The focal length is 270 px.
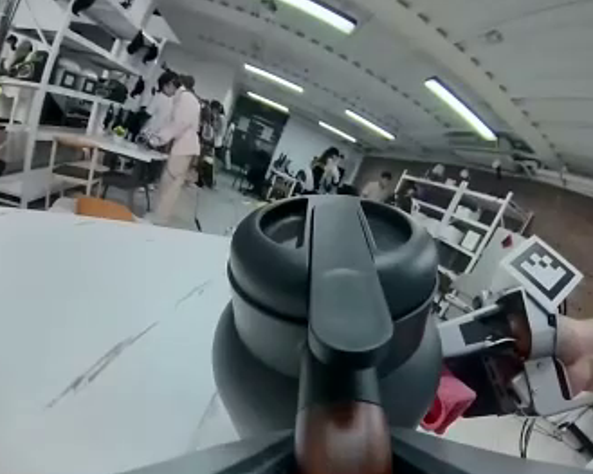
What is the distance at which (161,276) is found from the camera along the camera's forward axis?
43.9cm

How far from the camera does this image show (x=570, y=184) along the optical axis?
2570 millimetres

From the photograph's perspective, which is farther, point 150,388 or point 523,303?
point 150,388

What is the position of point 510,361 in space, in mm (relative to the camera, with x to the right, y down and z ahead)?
(194, 106, 183)

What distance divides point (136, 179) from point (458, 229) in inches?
171.95

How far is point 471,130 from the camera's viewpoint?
4.000 metres

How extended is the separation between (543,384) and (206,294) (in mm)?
460

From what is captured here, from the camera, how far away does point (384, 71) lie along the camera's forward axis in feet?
12.671

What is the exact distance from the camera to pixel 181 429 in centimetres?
19.9

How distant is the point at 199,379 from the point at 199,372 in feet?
0.037

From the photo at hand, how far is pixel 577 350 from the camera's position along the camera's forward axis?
14.8 centimetres

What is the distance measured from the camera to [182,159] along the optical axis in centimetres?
271.6

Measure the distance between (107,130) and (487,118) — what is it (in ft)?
15.501

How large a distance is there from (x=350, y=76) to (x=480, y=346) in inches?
208.87

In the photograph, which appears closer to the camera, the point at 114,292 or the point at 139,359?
the point at 139,359

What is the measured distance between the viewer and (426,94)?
3.866m

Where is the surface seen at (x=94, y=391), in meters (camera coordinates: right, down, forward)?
(-0.193, 0.132, 0.200)

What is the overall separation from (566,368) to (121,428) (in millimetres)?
392

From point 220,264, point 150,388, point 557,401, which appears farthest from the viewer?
point 220,264

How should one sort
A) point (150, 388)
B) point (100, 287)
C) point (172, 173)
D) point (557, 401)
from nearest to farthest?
point (557, 401) → point (150, 388) → point (100, 287) → point (172, 173)

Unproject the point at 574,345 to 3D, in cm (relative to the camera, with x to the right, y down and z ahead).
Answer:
(23.6, 8.1, 14.9)

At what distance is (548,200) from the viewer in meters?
2.964
